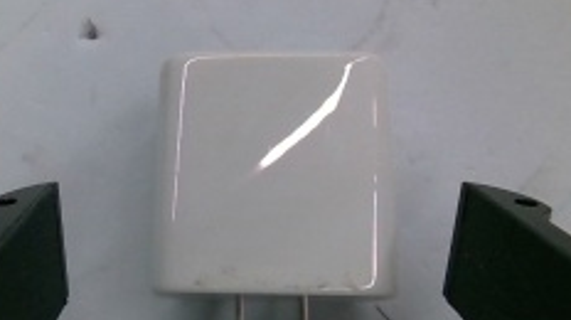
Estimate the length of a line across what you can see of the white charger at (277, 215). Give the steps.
Physical span: about 4.6 cm
Edge pixels: (156, 215), (395, 215)
Span in pixels = 395 - 156 = 239 px
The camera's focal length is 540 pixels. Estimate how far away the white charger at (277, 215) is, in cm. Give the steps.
Depth = focal length * physical span / span in pixels = 540 * 4.6 / 239 = 10.4 cm
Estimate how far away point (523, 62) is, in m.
0.133
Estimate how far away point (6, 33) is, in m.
0.142
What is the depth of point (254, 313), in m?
0.123
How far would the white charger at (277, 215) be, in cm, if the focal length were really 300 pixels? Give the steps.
Depth = focal length * physical span / span in pixels = 300 * 4.6 / 239 = 5.8 cm
